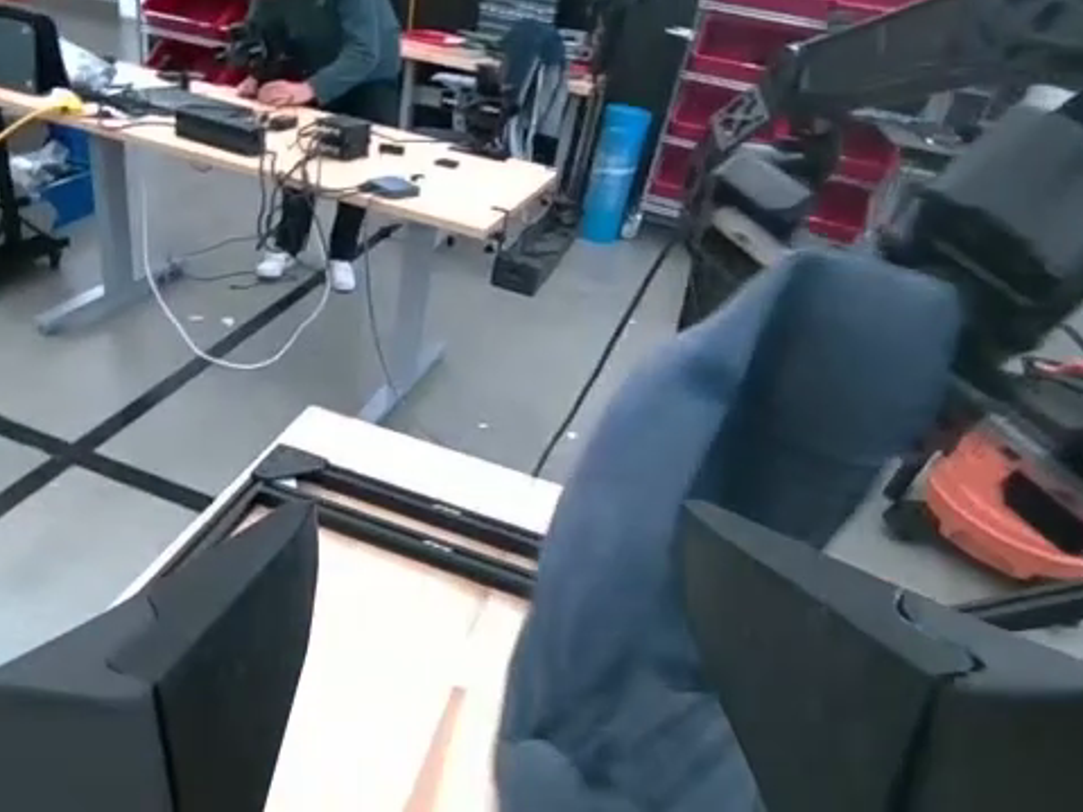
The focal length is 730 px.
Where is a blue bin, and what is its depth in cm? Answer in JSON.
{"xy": [627, 121], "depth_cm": 392.8}
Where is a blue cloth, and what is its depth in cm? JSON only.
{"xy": [758, 424], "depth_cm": 15.7}
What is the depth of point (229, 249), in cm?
339.0
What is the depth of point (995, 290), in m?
0.24
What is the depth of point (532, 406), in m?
2.69
